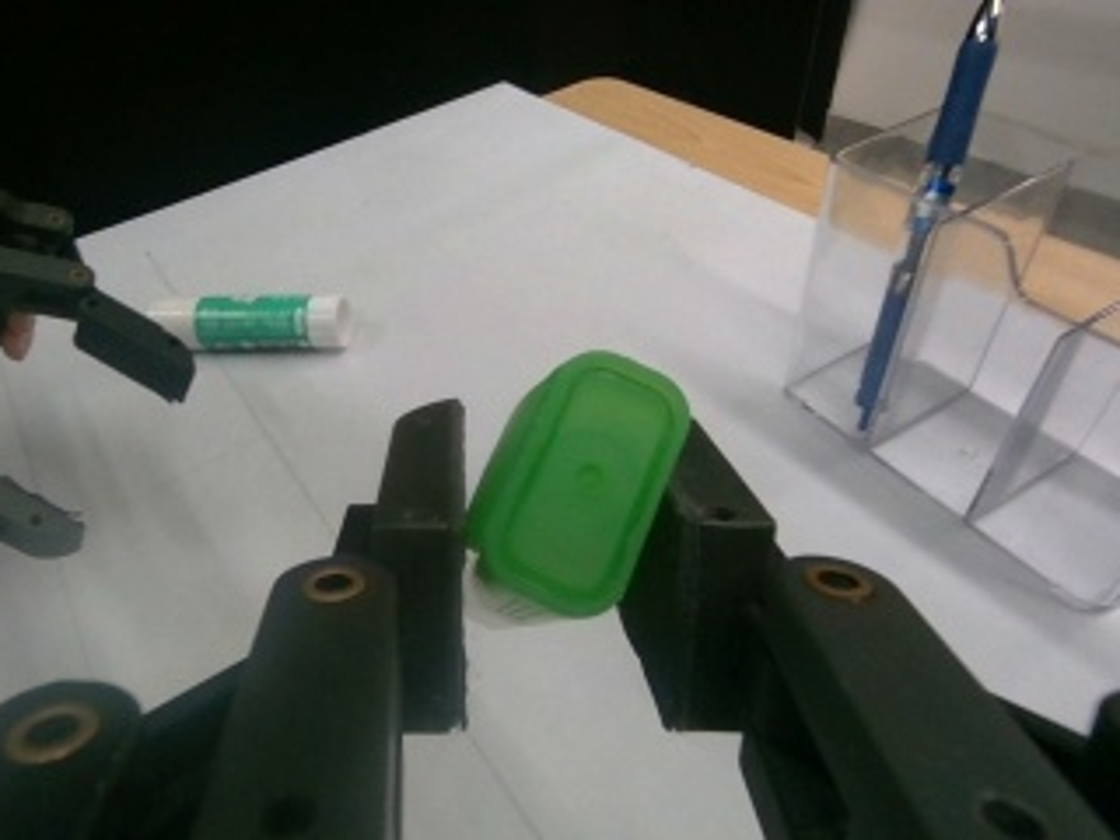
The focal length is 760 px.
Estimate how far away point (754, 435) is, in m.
0.293
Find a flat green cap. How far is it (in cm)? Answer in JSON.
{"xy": [579, 481], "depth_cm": 7.9}
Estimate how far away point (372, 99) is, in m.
1.102
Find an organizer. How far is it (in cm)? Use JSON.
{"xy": [1062, 435], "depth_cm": 20.8}
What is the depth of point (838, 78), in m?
1.667
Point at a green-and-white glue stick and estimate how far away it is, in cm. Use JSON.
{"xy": [257, 320], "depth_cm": 35.1}
